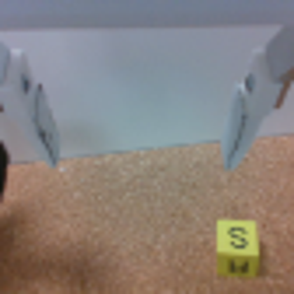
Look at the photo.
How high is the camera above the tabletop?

31.2 cm.

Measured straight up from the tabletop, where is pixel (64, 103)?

5.4 cm.

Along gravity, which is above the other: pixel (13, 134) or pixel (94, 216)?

Pixel (13, 134).

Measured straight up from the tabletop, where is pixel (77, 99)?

5.7 cm.

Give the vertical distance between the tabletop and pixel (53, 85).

7.3 cm.

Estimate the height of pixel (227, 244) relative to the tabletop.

3.3 cm.

